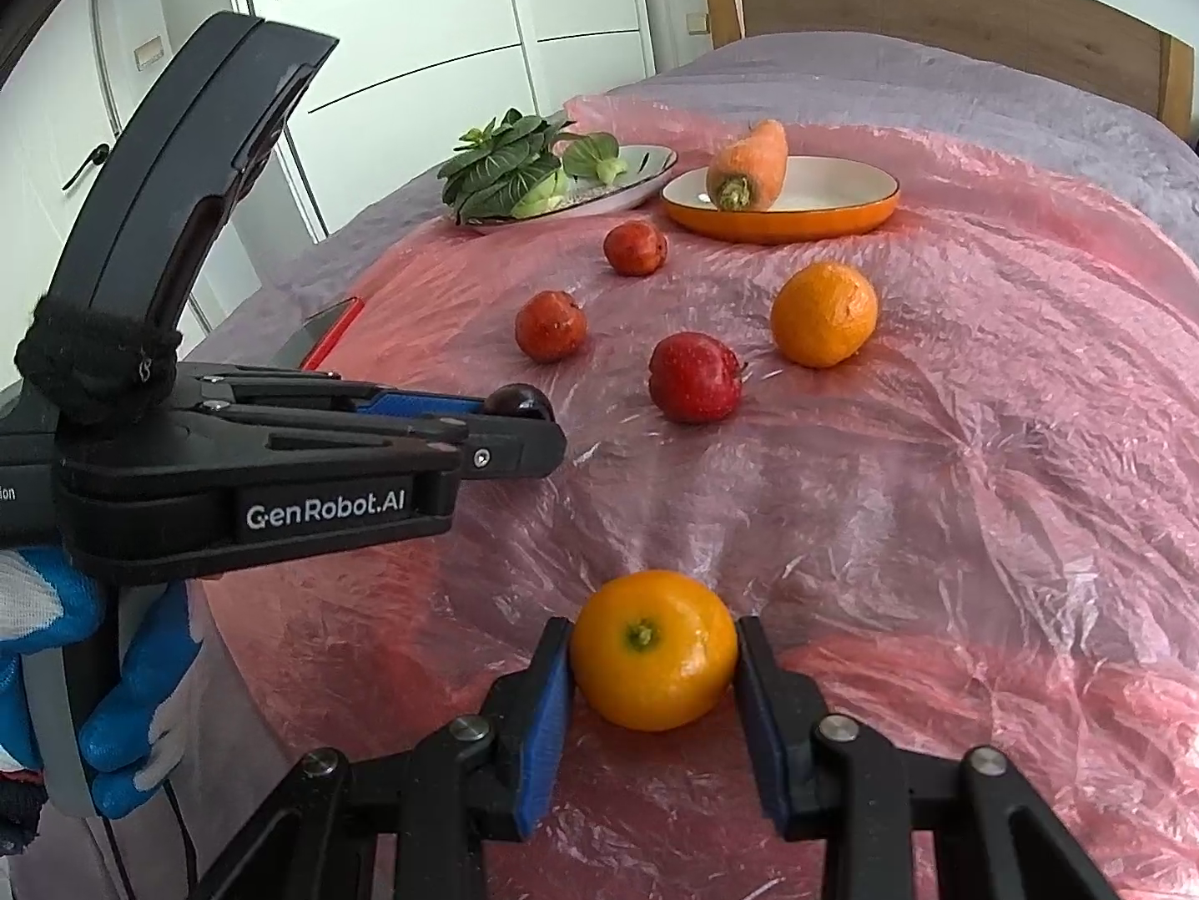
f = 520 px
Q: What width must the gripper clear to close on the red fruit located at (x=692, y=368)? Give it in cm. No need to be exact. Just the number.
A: 3
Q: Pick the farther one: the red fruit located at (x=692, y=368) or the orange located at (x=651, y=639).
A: red fruit
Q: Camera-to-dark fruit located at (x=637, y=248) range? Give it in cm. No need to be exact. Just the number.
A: 25
